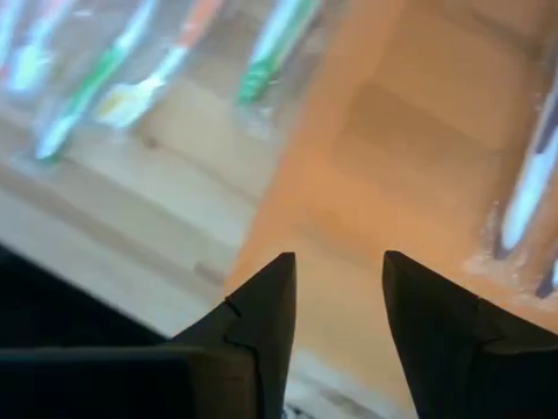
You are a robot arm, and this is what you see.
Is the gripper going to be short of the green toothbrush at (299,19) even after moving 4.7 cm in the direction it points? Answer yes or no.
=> Yes.
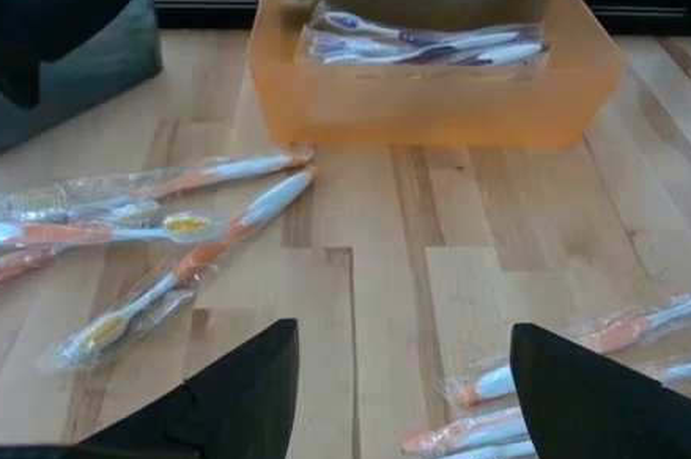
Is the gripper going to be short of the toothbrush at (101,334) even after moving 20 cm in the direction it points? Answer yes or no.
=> No.
